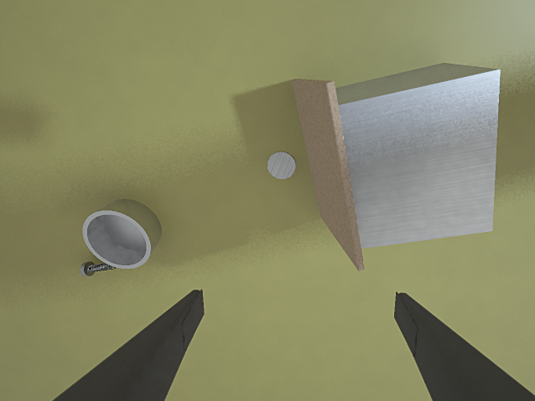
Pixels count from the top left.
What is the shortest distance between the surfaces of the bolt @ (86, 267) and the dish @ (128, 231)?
0.7 inches.
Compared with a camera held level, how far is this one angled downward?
62 degrees.
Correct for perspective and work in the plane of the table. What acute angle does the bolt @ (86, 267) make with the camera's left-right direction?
14 degrees.
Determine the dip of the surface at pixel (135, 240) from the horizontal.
0 degrees.
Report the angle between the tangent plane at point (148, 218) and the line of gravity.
5 degrees.
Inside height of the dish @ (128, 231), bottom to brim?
0.9 inches.
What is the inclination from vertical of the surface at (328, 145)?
17 degrees.
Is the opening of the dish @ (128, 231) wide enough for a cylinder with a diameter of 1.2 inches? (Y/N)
Y.
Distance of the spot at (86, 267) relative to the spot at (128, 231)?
2.7 inches.
